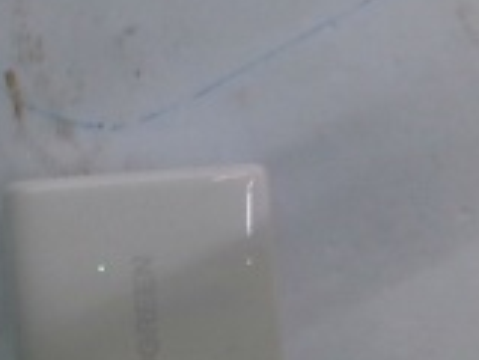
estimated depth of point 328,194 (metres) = 0.140
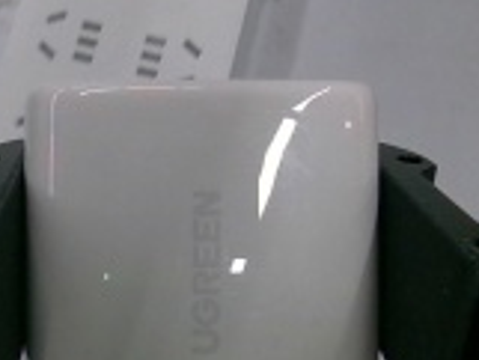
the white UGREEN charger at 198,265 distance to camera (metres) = 0.086
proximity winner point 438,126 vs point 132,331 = point 132,331
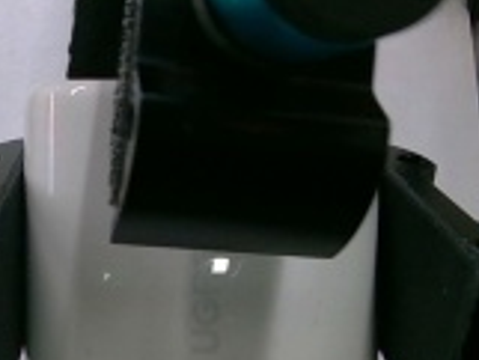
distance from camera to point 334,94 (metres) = 0.077
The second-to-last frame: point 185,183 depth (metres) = 0.085
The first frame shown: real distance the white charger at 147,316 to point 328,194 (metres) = 0.052
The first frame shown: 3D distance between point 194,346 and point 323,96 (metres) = 0.062
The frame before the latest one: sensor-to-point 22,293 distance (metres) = 0.087
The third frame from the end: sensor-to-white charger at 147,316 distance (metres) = 0.106
